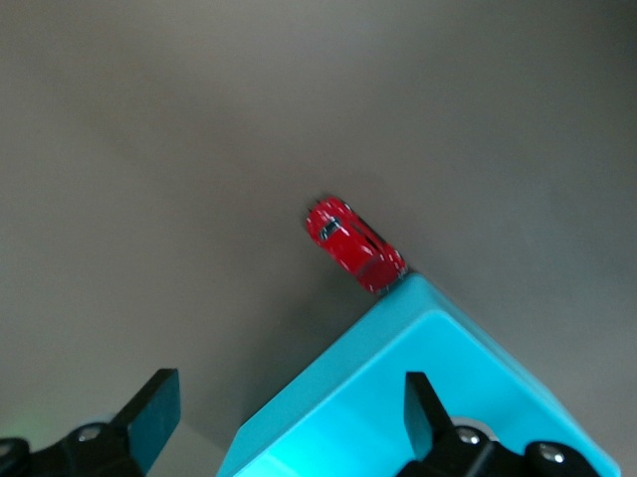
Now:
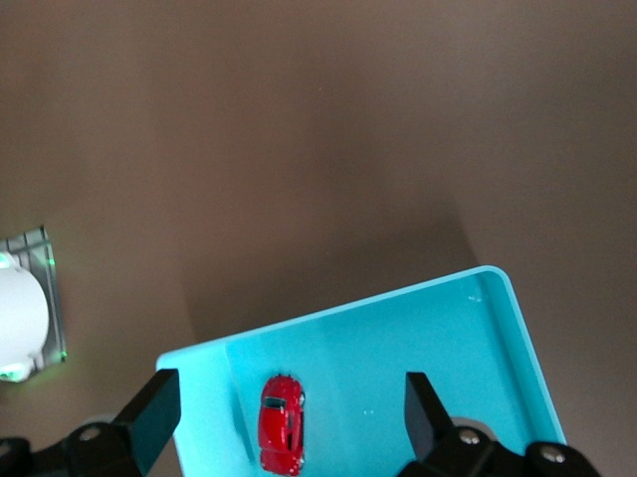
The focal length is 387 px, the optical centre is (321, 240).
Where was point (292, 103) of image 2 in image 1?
[161, 182]
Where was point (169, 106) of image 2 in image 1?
[4, 215]
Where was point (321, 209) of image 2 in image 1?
[239, 294]
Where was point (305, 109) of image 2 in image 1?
[179, 186]
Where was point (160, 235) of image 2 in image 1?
[63, 362]
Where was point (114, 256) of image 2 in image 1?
[16, 397]
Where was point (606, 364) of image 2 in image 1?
[555, 364]
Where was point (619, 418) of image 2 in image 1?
[573, 405]
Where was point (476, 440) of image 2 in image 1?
on the gripper
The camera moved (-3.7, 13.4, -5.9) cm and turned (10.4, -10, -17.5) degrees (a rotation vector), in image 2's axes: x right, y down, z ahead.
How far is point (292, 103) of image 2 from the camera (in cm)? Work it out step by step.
In image 1: (161, 182)
Lens distortion: small
Corrected for the turn = (161, 182) rotated by (-10.4, 10, 17.5) degrees = (249, 221)
Parallax in y = 221 - 103 = 118 px
Pixels from centre = 221 - 240 = -19 px
Depth = (focal length * move down - pixels from centre * move ahead) / parallax = (387 * 13.4 - (-19) * (-5.9)) / 118 = (5185.8 - 112.1) / 118 = 5073.7 / 118 = 43.0 cm
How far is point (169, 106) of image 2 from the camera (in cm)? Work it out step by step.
In image 1: (4, 215)
Lens distortion: small
Corrected for the turn = (4, 215) rotated by (-10.4, 10, 17.5) degrees = (115, 210)
Parallax in y = 210 - 106 = 104 px
Pixels from centre = 210 - 240 = -30 px
Depth = (focal length * move down - pixels from centre * move ahead) / parallax = (387 * 13.4 - (-30) * (-5.9)) / 104 = (5185.8 - 177) / 104 = 5008.8 / 104 = 48.2 cm
